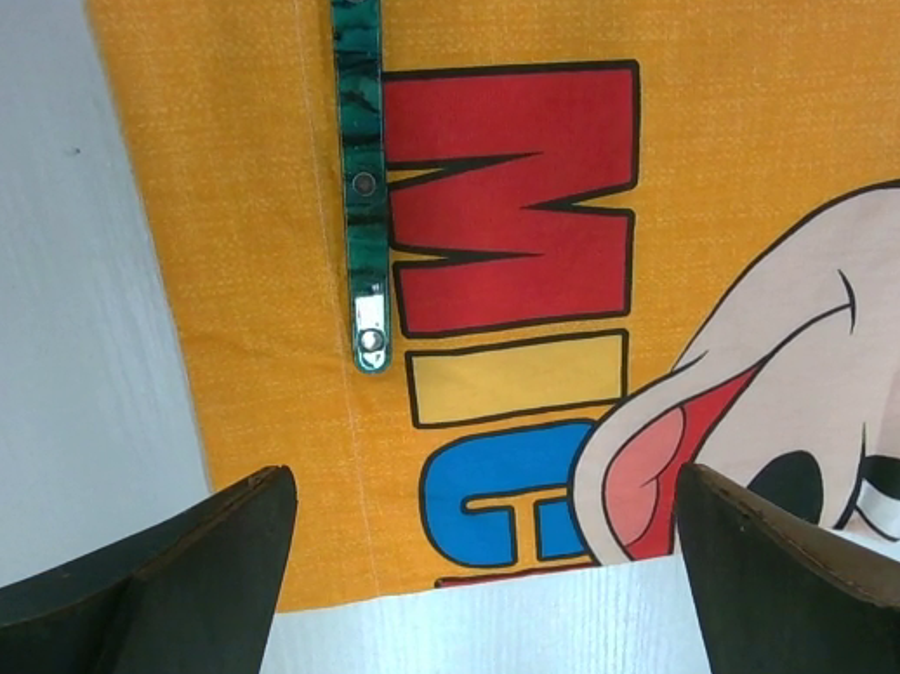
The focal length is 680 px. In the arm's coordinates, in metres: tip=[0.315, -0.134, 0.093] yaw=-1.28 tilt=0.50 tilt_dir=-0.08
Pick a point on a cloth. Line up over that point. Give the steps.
Cloth: pixel (610, 141)
Spot straight below the gripper: (440, 366)
Offset right in the picture ≈ 0.051 m
Offset up in the picture ≈ 0.067 m
Picture right, in the arm's axes = (cos(yaw), sin(yaw)) = (cos(-1.28), sin(-1.28)) = (0.287, -0.958)
Picture up, in the arm's axes = (-sin(yaw), cos(yaw)) = (0.958, 0.287)
Move = offset right × picture right + offset up × picture up = 0.051 × (0.287, -0.958) + 0.067 × (0.958, 0.287) = (0.079, -0.030) m
New position = tip + move = (0.315, -0.134) + (0.079, -0.030) = (0.394, -0.164) m
Length of the move = √(0.079² + (-0.030)²) = 0.085 m
Lined up before the move (within 0.02 m)? 0.085 ≥ 0.02, so no
